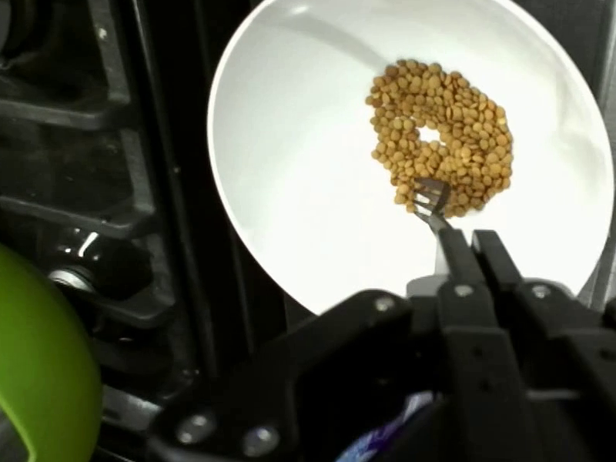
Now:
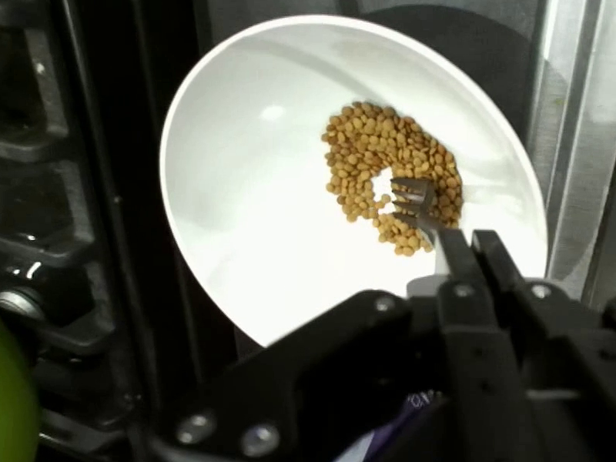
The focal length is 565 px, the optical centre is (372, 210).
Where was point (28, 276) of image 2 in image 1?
[79, 254]
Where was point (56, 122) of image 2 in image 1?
[118, 89]
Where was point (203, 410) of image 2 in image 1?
on the gripper
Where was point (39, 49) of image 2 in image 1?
[101, 14]
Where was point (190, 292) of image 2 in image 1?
[244, 268]
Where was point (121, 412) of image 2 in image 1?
[180, 386]
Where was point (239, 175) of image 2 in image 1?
[299, 142]
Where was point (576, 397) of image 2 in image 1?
on the gripper
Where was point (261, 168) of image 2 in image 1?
[321, 134]
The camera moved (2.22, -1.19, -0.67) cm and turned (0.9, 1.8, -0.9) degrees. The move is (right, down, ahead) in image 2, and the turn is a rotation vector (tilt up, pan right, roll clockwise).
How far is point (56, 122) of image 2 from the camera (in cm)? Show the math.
Same point in image 1: (118, 89)
Lens distortion: small
With the camera's turn undone = (118, 89) rotated by (-0.9, -1.8, 0.9) degrees = (99, 92)
Parallax in x = 99 − 56 = 43 px
Pixels from centre = 99 − 372 = -273 px
Depth = (focal length × move right − pixels from centre × move ahead) / parallax = (565 × 2.22 − (-273) × (-0.67)) / 43 = (1254.3 − 182.91) / 43 = 1071.39 / 43 = 24.9 cm
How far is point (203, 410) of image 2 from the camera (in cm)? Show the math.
Same point in image 1: it moves with the camera, so can't triangulate
Depth ≈ 8.7 cm
